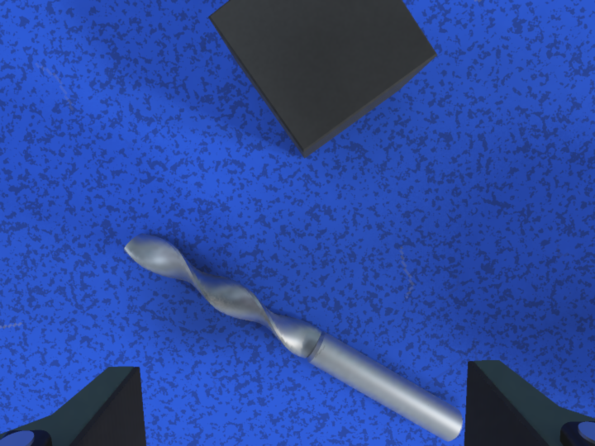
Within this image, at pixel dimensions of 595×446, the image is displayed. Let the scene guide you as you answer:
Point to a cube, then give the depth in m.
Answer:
(323,59), 0.078 m

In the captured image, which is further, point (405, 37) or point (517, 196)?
point (517, 196)

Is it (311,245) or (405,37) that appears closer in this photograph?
(405,37)

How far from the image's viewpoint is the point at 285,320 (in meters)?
0.12

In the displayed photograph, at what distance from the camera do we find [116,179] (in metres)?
0.12

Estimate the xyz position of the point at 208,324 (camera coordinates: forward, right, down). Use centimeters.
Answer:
(12.2, -2.8, 3.2)

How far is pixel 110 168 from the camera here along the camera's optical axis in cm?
11.6

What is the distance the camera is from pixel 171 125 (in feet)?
0.37

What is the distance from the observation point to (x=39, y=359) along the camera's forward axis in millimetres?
125

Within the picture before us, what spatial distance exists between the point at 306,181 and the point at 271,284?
0.111 ft

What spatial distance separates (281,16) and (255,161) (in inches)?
1.77

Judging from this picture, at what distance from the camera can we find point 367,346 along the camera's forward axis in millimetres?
121

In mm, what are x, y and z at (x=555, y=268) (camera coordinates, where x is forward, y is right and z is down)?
(116, 79, 14)

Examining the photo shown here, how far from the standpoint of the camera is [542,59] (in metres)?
0.11

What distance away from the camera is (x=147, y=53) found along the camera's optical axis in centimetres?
11.1

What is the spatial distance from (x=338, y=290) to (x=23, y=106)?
11.0cm
